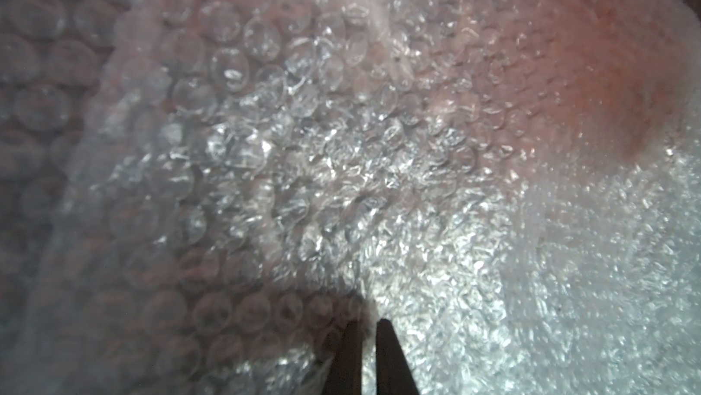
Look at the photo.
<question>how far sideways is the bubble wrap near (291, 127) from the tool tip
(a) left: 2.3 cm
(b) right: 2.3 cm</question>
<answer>(a) left: 2.3 cm</answer>
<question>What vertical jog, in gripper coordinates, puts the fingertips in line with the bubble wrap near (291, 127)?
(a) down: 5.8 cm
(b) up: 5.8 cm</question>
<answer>(b) up: 5.8 cm</answer>
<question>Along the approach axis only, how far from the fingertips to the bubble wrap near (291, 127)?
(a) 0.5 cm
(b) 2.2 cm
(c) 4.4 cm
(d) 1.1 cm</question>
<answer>(b) 2.2 cm</answer>
